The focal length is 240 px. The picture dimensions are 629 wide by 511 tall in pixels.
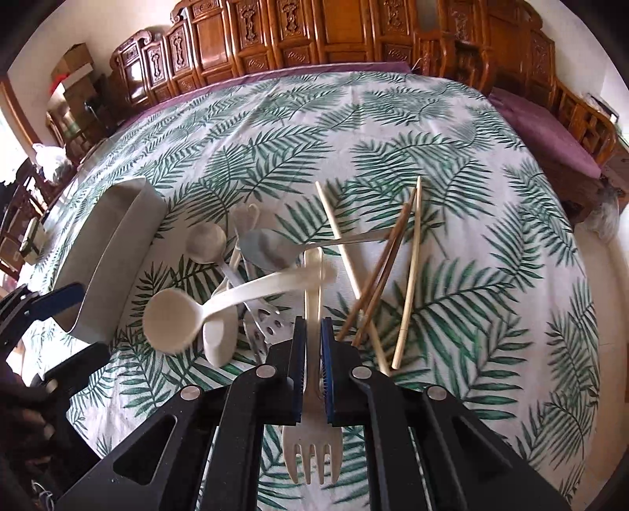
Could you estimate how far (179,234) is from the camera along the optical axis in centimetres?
24.2

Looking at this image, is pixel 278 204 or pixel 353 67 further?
pixel 353 67

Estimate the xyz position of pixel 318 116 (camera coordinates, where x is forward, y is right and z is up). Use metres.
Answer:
(0.328, 0.008, 0.233)

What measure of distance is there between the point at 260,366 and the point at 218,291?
0.13 metres

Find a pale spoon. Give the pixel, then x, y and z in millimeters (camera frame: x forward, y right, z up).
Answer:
(206, 239), at (223, -106, 25)

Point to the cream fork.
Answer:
(313, 397)

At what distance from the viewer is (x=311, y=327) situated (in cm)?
12.1

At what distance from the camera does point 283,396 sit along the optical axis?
0.07 metres

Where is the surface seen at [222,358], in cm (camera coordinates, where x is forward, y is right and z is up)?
(16.5, -6.9, -7.0)

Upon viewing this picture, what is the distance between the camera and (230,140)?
0.33 metres

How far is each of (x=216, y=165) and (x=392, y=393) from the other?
335 millimetres

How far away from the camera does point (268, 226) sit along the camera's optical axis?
0.23m

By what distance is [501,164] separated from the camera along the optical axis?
235 mm

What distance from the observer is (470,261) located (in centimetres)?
17.9

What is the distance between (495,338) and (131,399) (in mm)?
321

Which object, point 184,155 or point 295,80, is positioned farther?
point 295,80

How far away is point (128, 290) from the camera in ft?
0.69

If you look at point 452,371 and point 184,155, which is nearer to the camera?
point 452,371

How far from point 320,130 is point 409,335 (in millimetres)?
286
